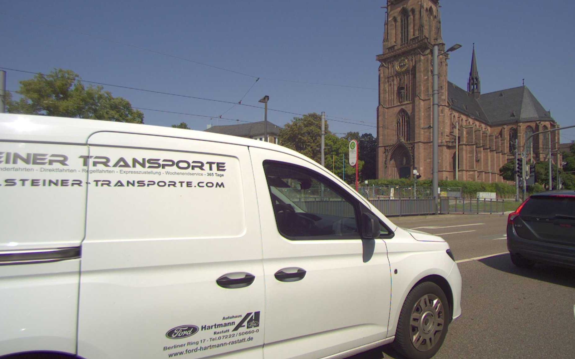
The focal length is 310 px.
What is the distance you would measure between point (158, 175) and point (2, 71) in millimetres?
800

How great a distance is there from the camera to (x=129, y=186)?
166cm

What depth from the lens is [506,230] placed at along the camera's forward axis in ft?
17.9

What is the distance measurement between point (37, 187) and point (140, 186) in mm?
434

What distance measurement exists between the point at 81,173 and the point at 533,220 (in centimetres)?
621

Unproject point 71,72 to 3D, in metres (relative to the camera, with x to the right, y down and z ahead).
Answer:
(-1.06, -0.51, 1.53)

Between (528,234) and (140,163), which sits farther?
(528,234)

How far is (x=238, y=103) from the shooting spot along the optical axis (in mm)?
1933

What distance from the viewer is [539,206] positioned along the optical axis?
5066 millimetres

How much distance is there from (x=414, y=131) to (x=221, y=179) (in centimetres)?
7119

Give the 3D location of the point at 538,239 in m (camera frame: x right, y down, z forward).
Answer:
(4.12, 0.95, 4.99)

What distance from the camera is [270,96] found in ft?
6.65

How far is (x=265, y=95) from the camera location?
7.04 feet

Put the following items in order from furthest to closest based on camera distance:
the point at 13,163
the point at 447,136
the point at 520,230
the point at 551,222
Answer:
the point at 447,136 → the point at 520,230 → the point at 551,222 → the point at 13,163

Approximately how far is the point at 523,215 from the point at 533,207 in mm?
259

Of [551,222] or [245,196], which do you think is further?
[551,222]

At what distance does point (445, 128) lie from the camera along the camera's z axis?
2857 inches

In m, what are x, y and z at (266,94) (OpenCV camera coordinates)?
(-0.15, -0.56, 2.12)

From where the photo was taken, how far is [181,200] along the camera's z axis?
1.66 metres

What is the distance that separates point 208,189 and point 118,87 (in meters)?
0.70

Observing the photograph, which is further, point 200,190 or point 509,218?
point 509,218

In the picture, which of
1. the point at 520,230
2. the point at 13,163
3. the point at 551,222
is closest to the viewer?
the point at 13,163

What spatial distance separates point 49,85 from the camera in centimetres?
151
